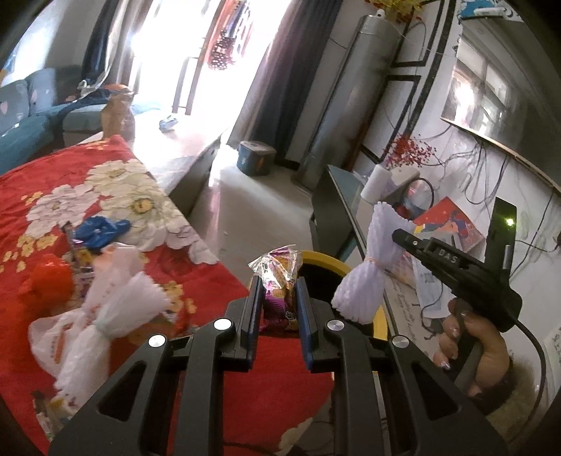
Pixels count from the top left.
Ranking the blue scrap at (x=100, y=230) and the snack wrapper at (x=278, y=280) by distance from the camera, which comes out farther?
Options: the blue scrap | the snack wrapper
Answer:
the blue scrap
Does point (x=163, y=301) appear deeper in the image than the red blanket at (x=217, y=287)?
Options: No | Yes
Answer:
No
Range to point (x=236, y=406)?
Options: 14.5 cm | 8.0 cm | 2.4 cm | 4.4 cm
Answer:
14.5 cm
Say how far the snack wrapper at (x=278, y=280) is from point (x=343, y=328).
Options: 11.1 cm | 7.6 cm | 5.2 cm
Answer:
5.2 cm
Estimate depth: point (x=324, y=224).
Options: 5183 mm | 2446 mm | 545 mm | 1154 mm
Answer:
1154 mm
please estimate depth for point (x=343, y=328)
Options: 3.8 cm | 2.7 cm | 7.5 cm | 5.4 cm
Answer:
7.5 cm
